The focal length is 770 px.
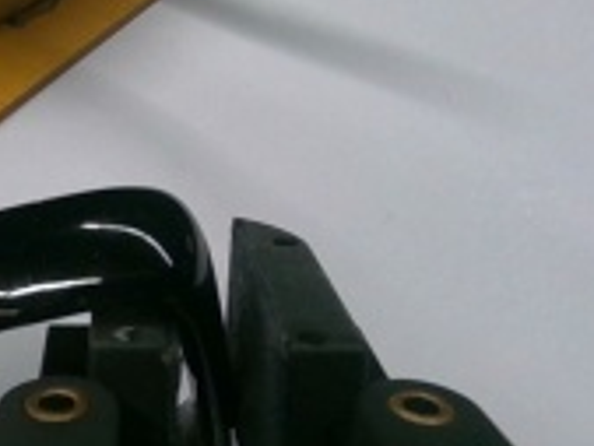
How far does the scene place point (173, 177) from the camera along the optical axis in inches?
8.00

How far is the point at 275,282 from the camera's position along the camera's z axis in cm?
8.7

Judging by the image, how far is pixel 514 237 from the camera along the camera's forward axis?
0.193 metres

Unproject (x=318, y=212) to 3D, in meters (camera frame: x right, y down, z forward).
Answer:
(0.004, -0.003, 0.197)

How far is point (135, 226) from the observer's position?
0.283ft

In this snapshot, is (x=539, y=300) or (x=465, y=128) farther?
(x=465, y=128)

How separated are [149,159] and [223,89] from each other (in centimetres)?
3.3

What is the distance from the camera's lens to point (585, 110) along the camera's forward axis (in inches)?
8.65

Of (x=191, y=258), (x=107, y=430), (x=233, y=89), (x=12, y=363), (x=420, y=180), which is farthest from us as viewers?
(x=233, y=89)

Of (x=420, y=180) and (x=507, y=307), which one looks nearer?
(x=507, y=307)

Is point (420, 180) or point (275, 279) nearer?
point (275, 279)

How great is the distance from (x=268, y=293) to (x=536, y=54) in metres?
0.172

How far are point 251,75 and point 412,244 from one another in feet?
0.238

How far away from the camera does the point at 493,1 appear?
9.77 inches

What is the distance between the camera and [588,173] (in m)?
0.206

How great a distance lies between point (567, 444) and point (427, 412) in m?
0.100

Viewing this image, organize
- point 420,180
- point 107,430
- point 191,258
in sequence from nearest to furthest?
1. point 107,430
2. point 191,258
3. point 420,180

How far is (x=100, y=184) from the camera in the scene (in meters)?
0.201

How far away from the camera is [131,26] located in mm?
243

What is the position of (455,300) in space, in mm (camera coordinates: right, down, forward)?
(34, 17, 182)

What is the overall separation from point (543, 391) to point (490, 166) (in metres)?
0.061

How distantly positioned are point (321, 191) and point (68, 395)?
5.41 inches

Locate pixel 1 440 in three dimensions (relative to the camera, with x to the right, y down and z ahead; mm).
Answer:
(-25, 19, 61)
